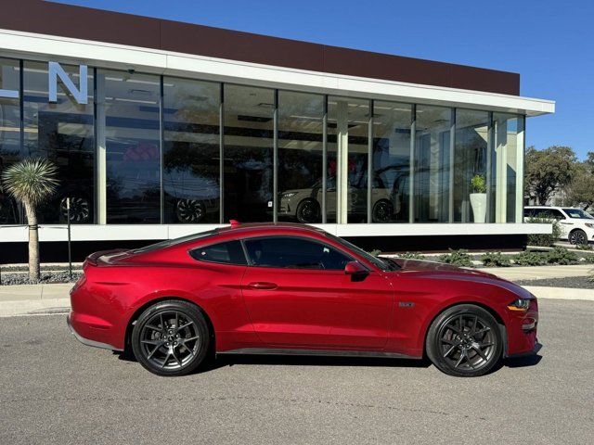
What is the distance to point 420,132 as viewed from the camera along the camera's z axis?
16906mm

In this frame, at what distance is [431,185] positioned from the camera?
17094mm

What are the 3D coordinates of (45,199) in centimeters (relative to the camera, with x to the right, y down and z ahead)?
(-585, -53, 1166)

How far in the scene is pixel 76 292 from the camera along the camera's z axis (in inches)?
197

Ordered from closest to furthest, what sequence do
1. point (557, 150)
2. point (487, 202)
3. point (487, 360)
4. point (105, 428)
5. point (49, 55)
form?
point (105, 428)
point (487, 360)
point (49, 55)
point (487, 202)
point (557, 150)

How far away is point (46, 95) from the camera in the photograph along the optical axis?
12.4 m

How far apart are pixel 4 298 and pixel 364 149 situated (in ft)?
36.7

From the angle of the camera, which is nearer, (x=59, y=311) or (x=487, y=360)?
(x=487, y=360)

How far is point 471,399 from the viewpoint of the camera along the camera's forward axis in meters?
4.38

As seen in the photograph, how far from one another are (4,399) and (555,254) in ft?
47.3

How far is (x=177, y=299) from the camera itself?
4.81 m

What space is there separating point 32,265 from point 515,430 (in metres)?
9.36

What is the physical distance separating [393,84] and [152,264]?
12362 millimetres

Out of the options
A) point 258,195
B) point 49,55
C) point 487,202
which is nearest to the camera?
point 49,55

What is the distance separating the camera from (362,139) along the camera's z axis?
53.0ft

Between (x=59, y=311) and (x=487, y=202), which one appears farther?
(x=487, y=202)

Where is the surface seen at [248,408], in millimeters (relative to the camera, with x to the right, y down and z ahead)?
(-401, 1530, 4109)

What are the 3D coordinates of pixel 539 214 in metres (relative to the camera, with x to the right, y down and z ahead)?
(11.20, -0.36, 23.08)

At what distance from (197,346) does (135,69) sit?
10.2 meters

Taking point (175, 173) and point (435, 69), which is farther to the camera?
point (435, 69)

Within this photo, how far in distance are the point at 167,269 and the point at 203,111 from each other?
1006 cm

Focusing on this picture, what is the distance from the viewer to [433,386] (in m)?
4.68

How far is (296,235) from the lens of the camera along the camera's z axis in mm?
5129
